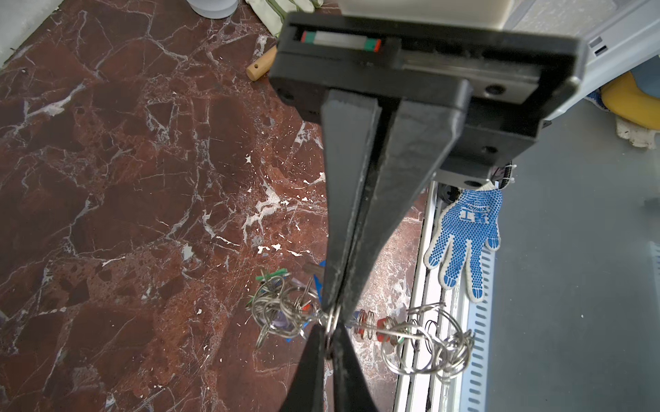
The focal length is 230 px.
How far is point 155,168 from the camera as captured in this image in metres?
0.352

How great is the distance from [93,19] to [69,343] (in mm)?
483

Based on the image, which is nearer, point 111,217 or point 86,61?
point 111,217

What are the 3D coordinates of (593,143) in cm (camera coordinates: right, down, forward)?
(57.4, -12.6, 50.3)

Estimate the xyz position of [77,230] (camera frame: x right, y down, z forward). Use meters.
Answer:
(-0.342, 0.032, 0.314)

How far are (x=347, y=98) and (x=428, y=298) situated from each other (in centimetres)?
36.3

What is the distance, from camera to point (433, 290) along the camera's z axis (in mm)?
368

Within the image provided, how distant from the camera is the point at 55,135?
341mm

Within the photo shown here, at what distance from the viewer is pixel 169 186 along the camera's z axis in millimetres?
348

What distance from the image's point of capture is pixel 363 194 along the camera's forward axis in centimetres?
8.9

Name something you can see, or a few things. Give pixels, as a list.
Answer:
- small split ring [333,321]

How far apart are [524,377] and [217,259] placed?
49.0 centimetres

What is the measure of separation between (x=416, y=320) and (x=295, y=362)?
17.8 cm

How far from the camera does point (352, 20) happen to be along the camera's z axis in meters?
0.086

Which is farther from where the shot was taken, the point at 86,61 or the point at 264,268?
the point at 86,61

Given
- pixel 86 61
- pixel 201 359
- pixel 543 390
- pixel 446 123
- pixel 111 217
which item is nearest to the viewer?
pixel 446 123

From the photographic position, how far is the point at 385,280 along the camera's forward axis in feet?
1.186

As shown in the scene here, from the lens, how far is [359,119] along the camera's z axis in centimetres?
8.0
